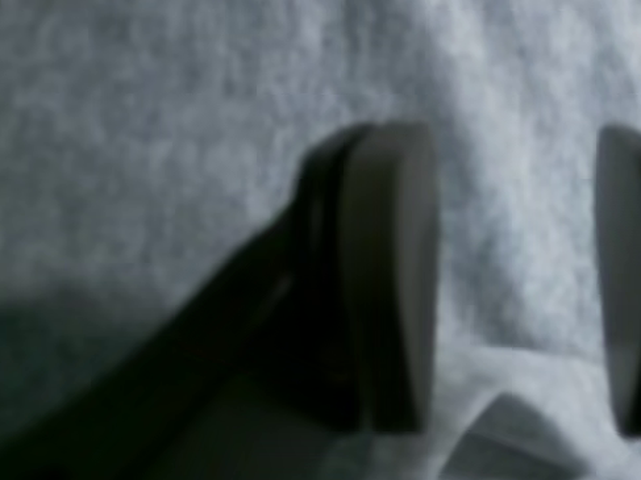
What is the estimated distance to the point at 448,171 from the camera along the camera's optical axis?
0.165m

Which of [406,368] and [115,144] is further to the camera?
[115,144]

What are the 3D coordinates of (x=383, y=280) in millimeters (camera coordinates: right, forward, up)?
(8, 85, -5)

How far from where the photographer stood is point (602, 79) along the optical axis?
0.555 feet

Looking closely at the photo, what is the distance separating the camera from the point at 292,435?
0.294ft

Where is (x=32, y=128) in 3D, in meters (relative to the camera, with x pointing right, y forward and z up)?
(-0.053, 0.158, 0.022)

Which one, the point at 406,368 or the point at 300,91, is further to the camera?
the point at 300,91

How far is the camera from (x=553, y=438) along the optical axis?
16.2 centimetres

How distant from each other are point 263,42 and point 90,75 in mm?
34

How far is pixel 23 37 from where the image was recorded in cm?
15.9

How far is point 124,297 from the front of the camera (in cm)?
15.9

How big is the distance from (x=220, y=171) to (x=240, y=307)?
8.2 cm

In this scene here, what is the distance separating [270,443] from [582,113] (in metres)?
0.122

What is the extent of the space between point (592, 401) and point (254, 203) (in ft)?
0.300

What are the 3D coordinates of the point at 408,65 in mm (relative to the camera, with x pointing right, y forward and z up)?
(20, 165, 40)

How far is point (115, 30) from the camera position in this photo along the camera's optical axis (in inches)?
6.29

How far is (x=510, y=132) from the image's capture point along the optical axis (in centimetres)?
16.6

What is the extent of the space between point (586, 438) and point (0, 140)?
0.138 meters

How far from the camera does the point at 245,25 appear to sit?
0.532 feet
